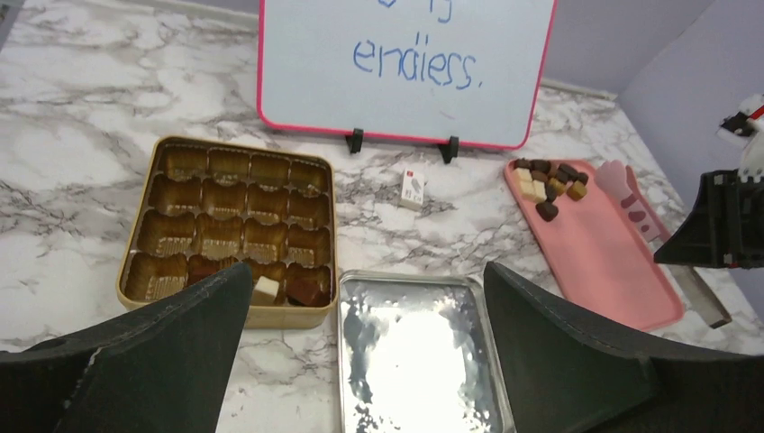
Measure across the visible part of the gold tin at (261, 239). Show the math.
Physical size: about 18.0 cm
Endpoints: (135, 220), (335, 250)
Size in pixels = sqrt((335 - 135)^2 + (250 - 220)^2) = 202 px
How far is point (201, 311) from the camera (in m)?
0.11
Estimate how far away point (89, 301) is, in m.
0.34
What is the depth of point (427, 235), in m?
0.51
